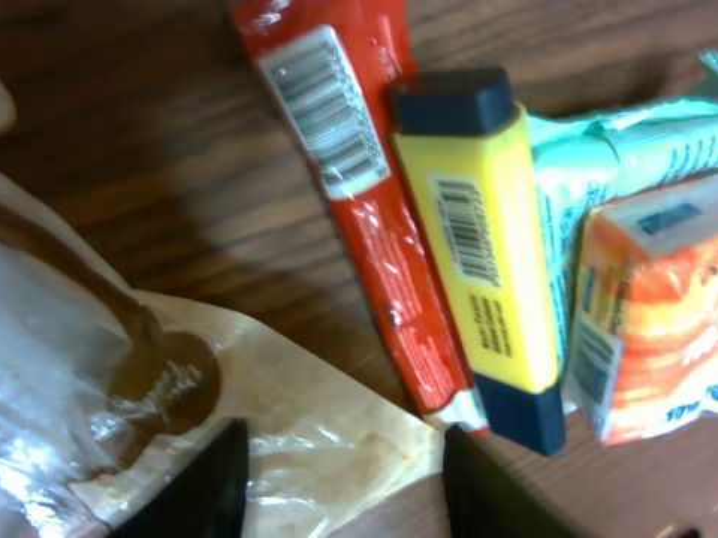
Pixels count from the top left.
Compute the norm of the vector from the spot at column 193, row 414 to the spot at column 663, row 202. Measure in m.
Close to 0.118 meters.

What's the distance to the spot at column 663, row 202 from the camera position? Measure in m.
The camera is 0.106 meters from the spot at column 663, row 202.

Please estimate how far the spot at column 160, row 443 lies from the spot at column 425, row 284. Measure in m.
Roughly 0.075 meters.

